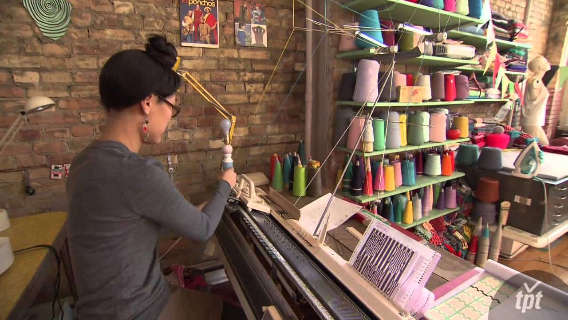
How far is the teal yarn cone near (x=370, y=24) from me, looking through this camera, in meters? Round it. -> About 1.57 meters.
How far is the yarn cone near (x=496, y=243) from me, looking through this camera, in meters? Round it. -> About 2.07 meters.
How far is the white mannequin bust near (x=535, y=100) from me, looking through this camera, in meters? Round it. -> About 2.51 meters.
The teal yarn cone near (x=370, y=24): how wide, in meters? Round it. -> About 0.11 meters.
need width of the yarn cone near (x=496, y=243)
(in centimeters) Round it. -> About 6 centimeters.
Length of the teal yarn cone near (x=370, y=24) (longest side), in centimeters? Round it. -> About 17 centimeters.
